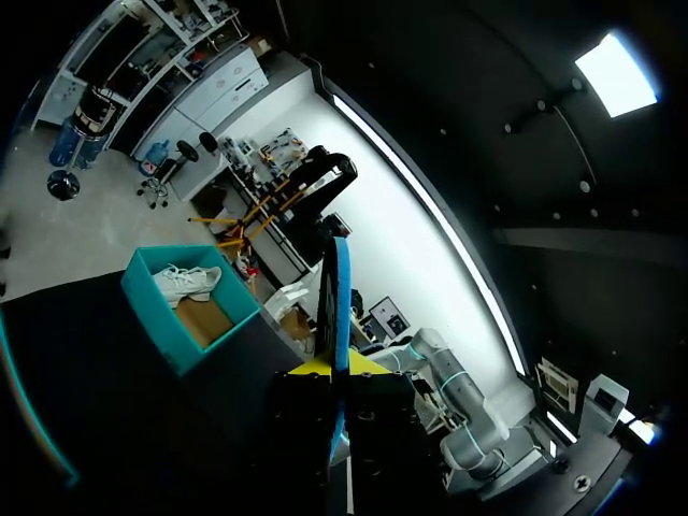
Check if the surface at [315, 125] is closer to camera than the surface at [469, 142]. -> no
i need the depth for the surface at [462, 212]
Report lengths in centimetres. Number only. -> 276
distance camera the surface at [341, 156]
Report lengths in centimetres. Number only. -> 212
Say which is more distant from the camera: the surface at [187, 399] or the surface at [180, 213]. -> surface at [180, 213]
what depth is the surface at [429, 259] at
Report lengths in centimetres. Number only. -> 322
